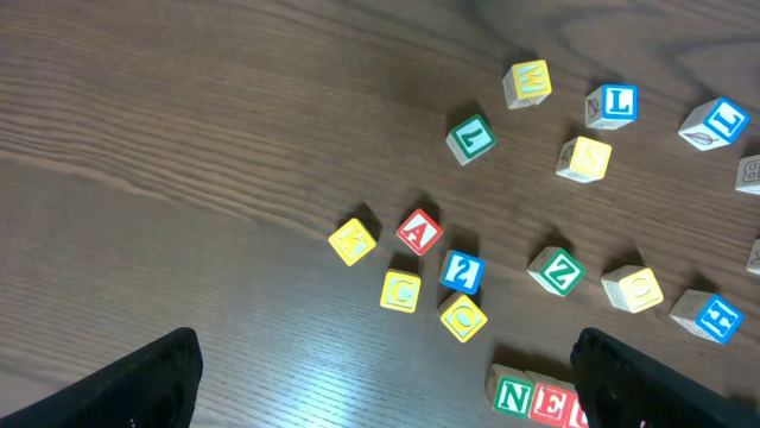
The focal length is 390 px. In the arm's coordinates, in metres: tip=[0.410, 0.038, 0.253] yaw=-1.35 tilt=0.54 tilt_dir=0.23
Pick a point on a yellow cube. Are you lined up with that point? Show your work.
Yellow cube: at (352, 241)
Where the gripper would land: (382, 275)
Gap right in the image ≈ -0.026 m
Gap up in the image ≈ 0.030 m
Image right, in the arm's axes = (cos(yaw), sin(yaw)) = (cos(-1.35), sin(-1.35)) = (0.219, -0.976)
Image up, in the arm's axes = (-sin(yaw), cos(yaw)) = (0.976, 0.219)
Move = gap right × image right + gap up × image up = -0.026 × (0.219, -0.976) + 0.030 × (0.976, 0.219) = (0.024, 0.032) m
New position = tip + move = (0.410, 0.038) + (0.024, 0.032) = (0.434, 0.070) m
Length of the move = √(0.024² + 0.032²) = 0.040 m
Lined up (within 0.02 m)? 0.040 ≥ 0.02, so no
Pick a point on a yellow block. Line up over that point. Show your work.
Yellow block: at (401, 283)
Where the gripper would land: (382, 275)
Gap right in the image ≈ 0.016 m
Gap up in the image ≈ -0.005 m
Image right, in the arm's axes = (cos(yaw), sin(yaw)) = (cos(-1.35), sin(-1.35)) = (0.219, -0.976)
Image up, in the arm's axes = (-sin(yaw), cos(yaw)) = (0.976, 0.219)
Move = gap right × image right + gap up × image up = 0.016 × (0.219, -0.976) + (-0.005) × (0.976, 0.219) = (-0.001, -0.017) m
New position = tip + move = (0.410, 0.038) + (-0.001, -0.017) = (0.409, 0.021) m
Length of the move = √((-0.001)² + (-0.017)²) = 0.017 m
Lined up to begin with (within 0.02 m)? 0.017 < 0.02, so yes
